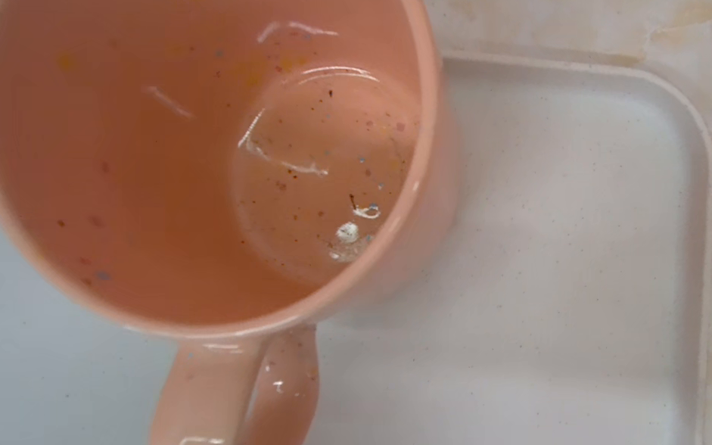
* **estimated depth of pixel column 19, row 376:** 22.1 cm
* **camera-nearest of pixel column 439, row 357 and pixel column 113, row 6:** pixel column 113, row 6
* **3D distance between pixel column 696, row 147 and pixel column 19, row 376:** 25.7 cm
* **pixel column 287, row 409/pixel column 355, row 237 farther from lens:** pixel column 355, row 237
